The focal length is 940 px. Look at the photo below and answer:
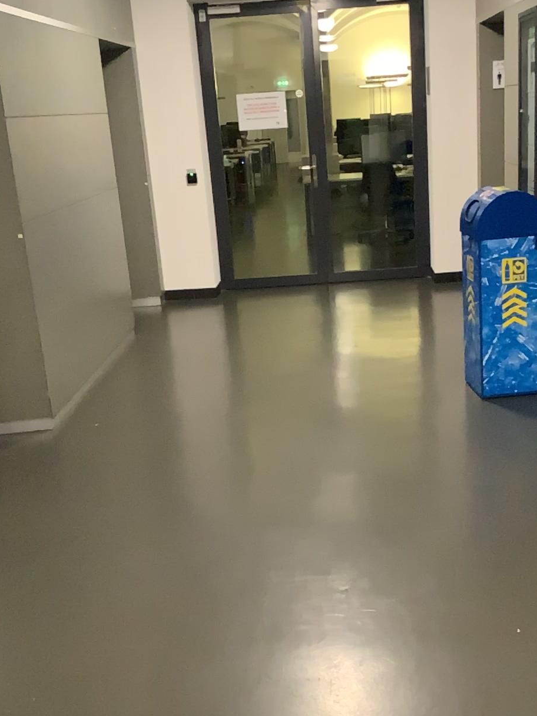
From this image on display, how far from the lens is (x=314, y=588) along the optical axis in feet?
10.2

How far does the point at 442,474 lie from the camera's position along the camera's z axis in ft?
13.0

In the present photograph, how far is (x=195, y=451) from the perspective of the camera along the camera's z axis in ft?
14.6

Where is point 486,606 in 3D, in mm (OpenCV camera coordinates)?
(684, 780, 2898)

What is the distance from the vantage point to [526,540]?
130 inches

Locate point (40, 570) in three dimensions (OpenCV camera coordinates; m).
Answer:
(-0.82, 0.77, 3.42)

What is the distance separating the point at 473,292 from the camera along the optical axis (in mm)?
4862

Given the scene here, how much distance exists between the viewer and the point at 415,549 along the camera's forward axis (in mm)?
3318

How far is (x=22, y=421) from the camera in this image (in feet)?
16.4

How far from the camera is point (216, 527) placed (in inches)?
143

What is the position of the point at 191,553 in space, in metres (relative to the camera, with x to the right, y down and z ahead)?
(-0.28, 0.71, 3.44)

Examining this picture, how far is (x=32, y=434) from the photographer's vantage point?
493 cm
